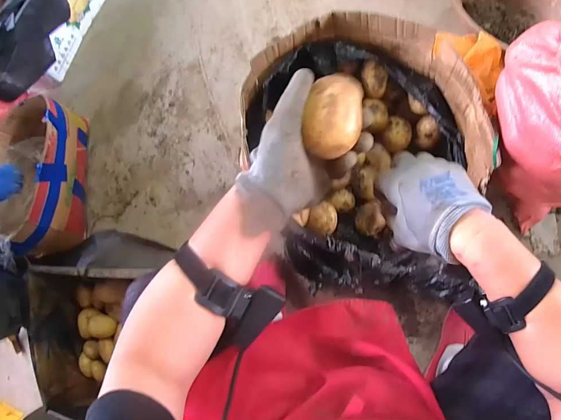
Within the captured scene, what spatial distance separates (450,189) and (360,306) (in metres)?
0.352

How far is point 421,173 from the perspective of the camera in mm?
324

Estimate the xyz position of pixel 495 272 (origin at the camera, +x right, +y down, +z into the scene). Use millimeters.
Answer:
(188, 54, 264)

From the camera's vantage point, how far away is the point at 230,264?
0.327 meters

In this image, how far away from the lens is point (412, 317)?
2.373 feet

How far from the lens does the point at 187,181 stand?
0.932m

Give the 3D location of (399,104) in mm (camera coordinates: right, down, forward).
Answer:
(265, -255, 768)

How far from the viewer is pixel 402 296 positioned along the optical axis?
0.735 m

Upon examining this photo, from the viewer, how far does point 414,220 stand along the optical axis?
315mm

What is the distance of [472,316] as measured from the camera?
0.314 metres

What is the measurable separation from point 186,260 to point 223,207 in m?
0.061

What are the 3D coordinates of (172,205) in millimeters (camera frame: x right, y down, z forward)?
(-299, -18, 926)

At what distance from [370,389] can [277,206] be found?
0.279 meters

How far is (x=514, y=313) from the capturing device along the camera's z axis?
0.834 feet

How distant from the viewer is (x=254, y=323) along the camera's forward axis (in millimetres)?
339
